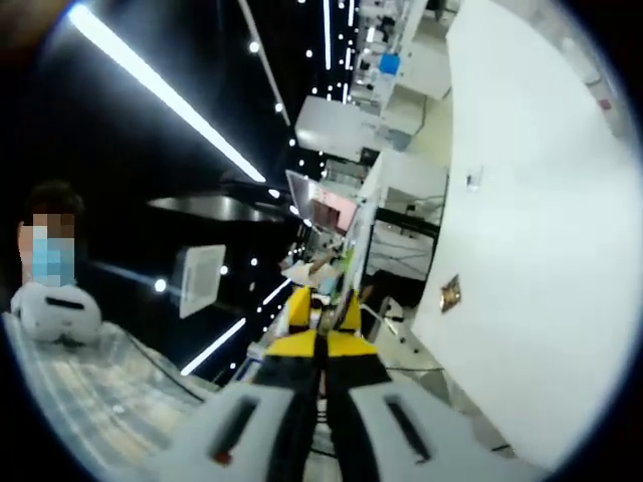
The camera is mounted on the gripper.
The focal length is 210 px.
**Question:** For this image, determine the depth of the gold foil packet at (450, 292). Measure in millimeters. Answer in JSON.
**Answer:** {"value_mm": 350}

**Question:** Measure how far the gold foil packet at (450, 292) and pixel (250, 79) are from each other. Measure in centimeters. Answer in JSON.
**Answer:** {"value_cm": 365.0}

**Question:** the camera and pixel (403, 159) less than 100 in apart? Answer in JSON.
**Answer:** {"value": true}

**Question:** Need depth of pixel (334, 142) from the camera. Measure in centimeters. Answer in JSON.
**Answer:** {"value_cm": 422.5}

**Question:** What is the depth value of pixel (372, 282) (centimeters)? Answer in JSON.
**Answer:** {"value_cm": 168.7}

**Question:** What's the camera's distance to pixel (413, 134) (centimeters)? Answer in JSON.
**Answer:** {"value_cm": 305.8}

